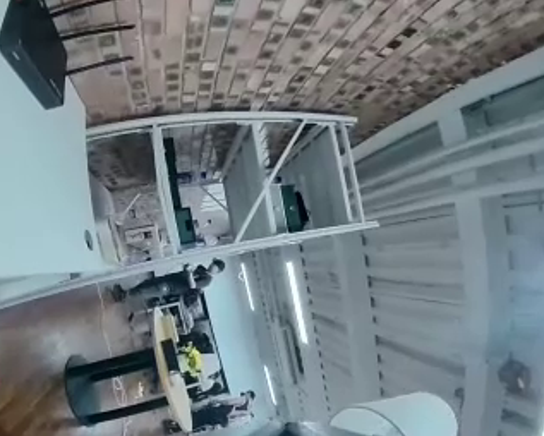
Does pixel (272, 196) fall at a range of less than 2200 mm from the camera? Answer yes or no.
Yes

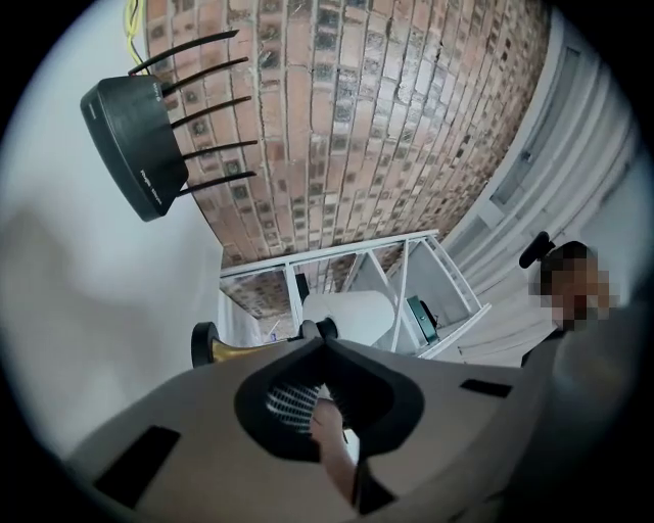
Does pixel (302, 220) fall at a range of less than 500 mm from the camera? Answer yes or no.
No

